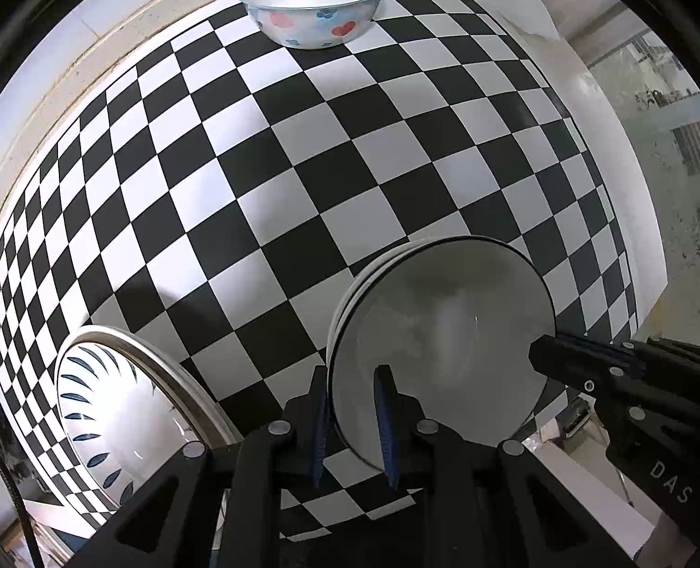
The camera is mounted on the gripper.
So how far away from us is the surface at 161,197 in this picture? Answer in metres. 0.169 metres
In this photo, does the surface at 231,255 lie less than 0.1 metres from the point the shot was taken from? no
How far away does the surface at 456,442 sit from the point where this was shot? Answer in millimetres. 63 millimetres
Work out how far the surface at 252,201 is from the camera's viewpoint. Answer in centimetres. 17.1 centimetres
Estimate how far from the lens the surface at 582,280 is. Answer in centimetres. 18.6 centimetres
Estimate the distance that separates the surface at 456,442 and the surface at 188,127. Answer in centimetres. 24.9 centimetres
